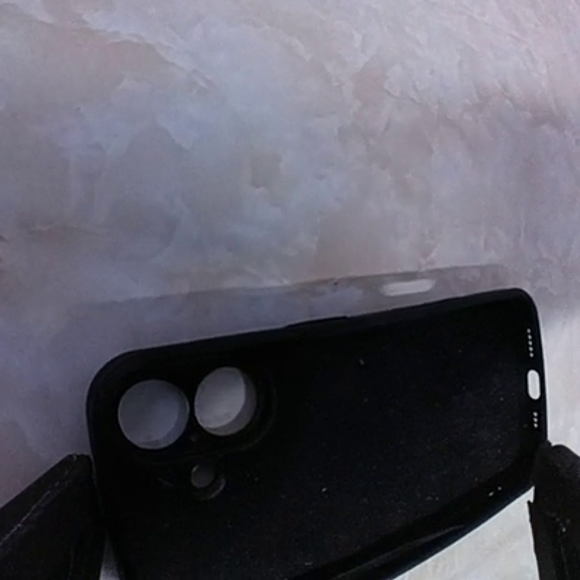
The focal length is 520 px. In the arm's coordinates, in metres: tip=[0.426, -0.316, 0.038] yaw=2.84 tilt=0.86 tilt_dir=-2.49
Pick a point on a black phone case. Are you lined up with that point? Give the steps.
Black phone case: at (396, 430)
Going straight down, the gripper lands at: (254, 462)
Gap right in the image ≈ 0.045 m
Gap up in the image ≈ 0.003 m
Image right, in the arm's axes = (cos(yaw), sin(yaw)) = (cos(2.84), sin(2.84)) = (-0.955, 0.297)
Image up, in the arm's axes = (-sin(yaw), cos(yaw)) = (-0.297, -0.955)
Move = gap right * image right + gap up * image up = 0.045 * (-0.955, 0.297) + 0.003 * (-0.297, -0.955) = (-0.044, 0.010) m
Target = tip + move = (0.426, -0.316) + (-0.044, 0.010) = (0.382, -0.306) m
Length of the move = sqrt((-0.044)^2 + 0.010^2) = 0.045 m
Lined up (within 0.02 m)? 0.045 >= 0.02, so no
